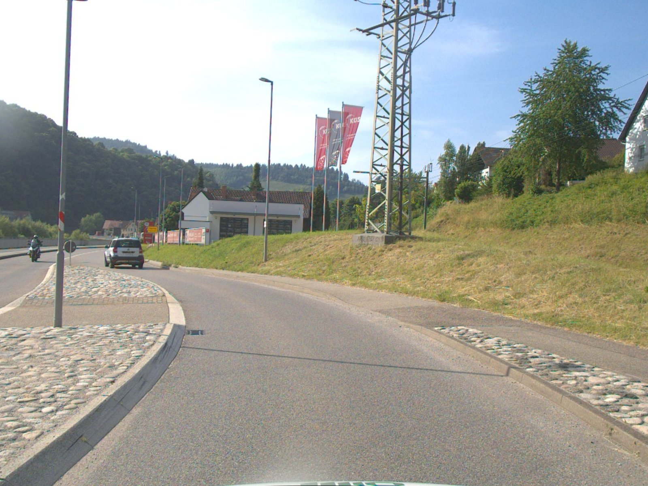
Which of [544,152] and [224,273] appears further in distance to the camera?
[544,152]

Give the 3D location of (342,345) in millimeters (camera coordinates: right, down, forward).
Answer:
(255, 1378, 9216)

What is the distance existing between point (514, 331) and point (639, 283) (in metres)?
3.77

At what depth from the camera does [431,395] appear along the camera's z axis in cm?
623

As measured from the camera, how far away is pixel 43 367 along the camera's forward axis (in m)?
6.62

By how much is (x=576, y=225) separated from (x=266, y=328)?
4017 centimetres

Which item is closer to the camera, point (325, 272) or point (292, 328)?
point (292, 328)

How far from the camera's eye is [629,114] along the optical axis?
6410 cm

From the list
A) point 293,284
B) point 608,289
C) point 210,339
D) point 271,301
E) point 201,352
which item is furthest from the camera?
point 293,284

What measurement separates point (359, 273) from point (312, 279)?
1.78m

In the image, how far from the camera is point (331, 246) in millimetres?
27218

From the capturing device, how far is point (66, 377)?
617 centimetres

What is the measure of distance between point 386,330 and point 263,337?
228 cm

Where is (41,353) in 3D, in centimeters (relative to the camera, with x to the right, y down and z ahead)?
(-320, 120, 737)

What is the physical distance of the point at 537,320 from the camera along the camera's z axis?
11.7 metres

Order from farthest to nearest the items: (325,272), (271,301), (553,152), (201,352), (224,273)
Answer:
1. (553,152)
2. (224,273)
3. (325,272)
4. (271,301)
5. (201,352)

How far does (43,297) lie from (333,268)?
11039mm

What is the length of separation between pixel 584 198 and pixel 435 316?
42.5 m

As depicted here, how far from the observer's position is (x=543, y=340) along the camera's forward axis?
367 inches

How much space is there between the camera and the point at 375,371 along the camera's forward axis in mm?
7487

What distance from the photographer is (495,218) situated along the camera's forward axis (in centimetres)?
6530

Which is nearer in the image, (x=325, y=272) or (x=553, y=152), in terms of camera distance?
(x=325, y=272)

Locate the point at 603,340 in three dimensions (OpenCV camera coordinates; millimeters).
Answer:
(3967, 1324, 9331)
